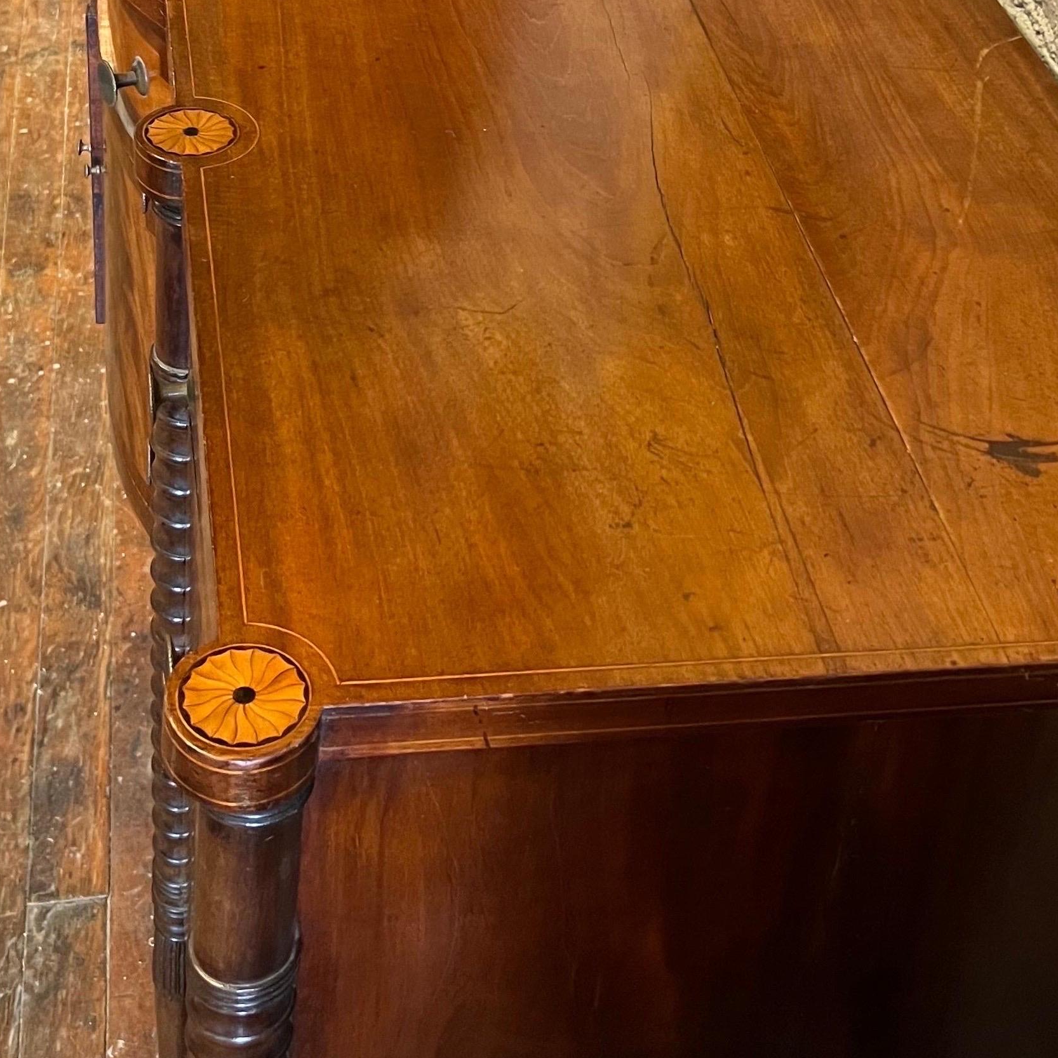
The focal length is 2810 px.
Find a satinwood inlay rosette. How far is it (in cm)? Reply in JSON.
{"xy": [243, 697], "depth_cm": 127.1}
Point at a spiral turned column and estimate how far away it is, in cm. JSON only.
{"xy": [239, 993], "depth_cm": 133.4}
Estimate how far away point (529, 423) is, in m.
1.434
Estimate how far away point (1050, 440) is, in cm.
150.0
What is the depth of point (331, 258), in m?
1.513
